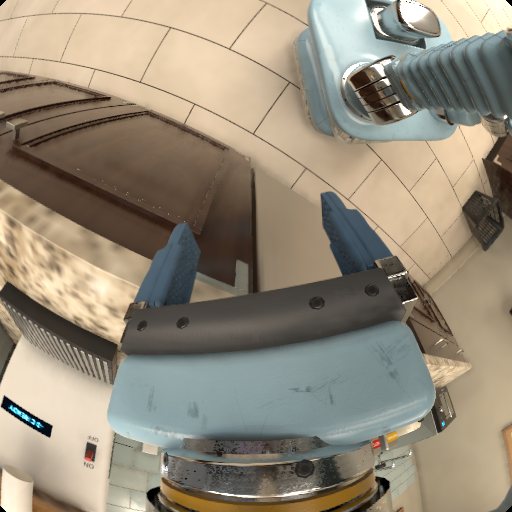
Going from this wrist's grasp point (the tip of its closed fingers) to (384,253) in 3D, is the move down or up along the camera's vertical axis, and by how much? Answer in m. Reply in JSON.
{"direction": "down", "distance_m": 0.022}

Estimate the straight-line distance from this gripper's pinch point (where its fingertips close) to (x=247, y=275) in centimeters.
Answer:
13.9

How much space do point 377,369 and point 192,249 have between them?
135 mm

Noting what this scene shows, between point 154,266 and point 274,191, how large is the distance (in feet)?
2.39

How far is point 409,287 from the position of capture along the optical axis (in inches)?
2.58

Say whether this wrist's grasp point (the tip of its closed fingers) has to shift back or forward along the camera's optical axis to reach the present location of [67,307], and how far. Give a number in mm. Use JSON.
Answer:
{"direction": "forward", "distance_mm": 26}

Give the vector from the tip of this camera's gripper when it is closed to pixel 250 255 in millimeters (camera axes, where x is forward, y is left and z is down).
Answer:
(170, 8, 23)

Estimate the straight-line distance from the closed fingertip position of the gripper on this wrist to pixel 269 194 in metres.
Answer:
0.60

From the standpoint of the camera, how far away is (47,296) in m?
0.17

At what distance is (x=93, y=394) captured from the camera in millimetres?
249

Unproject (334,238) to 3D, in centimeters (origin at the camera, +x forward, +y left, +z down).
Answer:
(12.3, -4.7, -1.1)

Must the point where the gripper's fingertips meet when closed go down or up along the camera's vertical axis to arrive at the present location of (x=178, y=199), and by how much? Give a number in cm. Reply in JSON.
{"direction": "up", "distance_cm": 6.6}

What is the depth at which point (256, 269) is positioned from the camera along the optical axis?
393mm

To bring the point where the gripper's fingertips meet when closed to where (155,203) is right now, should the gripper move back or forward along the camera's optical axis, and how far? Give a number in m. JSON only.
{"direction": "forward", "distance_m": 0.128}

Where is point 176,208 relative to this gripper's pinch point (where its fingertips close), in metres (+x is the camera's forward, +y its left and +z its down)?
(0.148, 0.118, -0.047)

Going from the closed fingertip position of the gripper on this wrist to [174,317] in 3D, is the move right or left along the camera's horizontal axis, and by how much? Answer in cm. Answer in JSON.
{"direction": "left", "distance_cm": 2.8}

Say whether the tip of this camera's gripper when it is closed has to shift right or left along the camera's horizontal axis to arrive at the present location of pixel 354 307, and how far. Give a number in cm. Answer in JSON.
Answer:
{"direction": "right", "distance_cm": 2.8}

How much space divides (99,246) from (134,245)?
0.184 feet

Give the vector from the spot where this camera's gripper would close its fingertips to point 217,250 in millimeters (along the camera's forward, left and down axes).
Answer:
(135, 52, 16)

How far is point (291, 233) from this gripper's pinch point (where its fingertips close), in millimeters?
441
